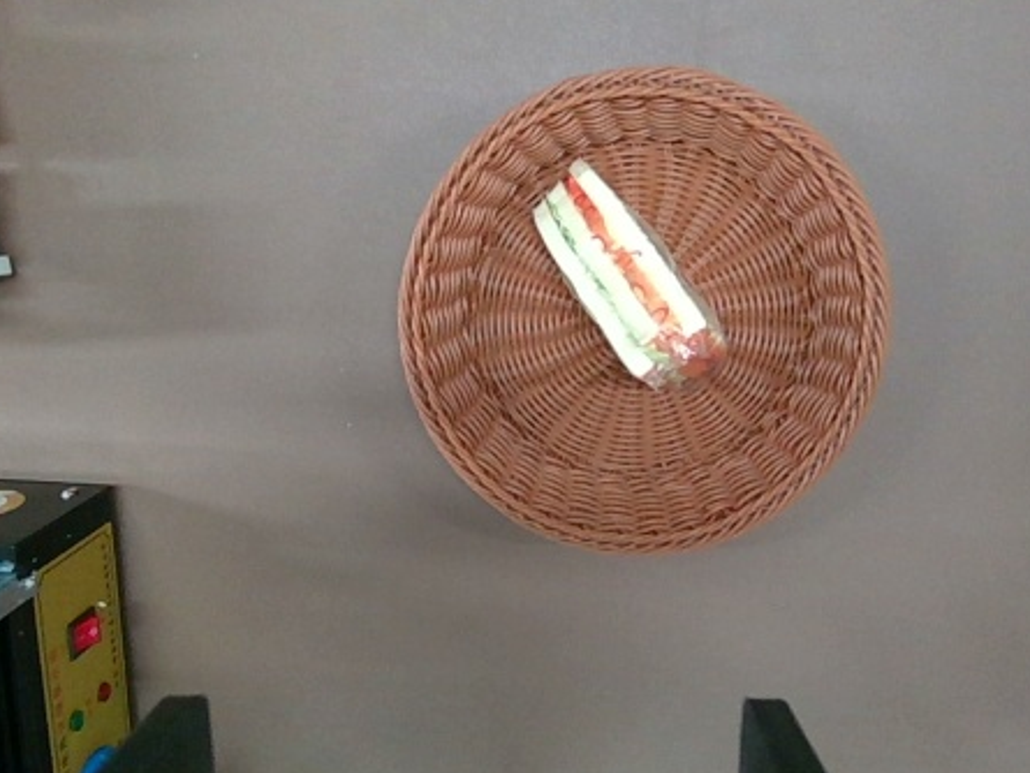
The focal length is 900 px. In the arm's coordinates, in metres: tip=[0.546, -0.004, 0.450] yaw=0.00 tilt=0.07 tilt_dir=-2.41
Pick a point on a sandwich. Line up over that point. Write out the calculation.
Sandwich: at (630, 278)
Going straight down, the gripper lands at: (563, 362)
Error right in the image ≈ 0.040 m
Error up in the image ≈ 0.059 m
Image right, in the arm's axes = (cos(yaw), sin(yaw)) = (cos(0.00), sin(0.00)) = (1.000, 0.000)
Image up, in the arm's axes = (-sin(yaw), cos(yaw)) = (0.000, 1.000)
Move = error right * image right + error up * image up = 0.040 * (1.000, 0.000) + 0.059 * (0.000, 1.000) = (0.040, 0.059) m
Goal = tip + move = (0.546, -0.004) + (0.040, 0.059) = (0.586, 0.055) m
Length of the move = sqrt(0.040^2 + 0.059^2) = 0.071 m
Lined up before moving (within 0.02 m)? 0.071 >= 0.02, so no
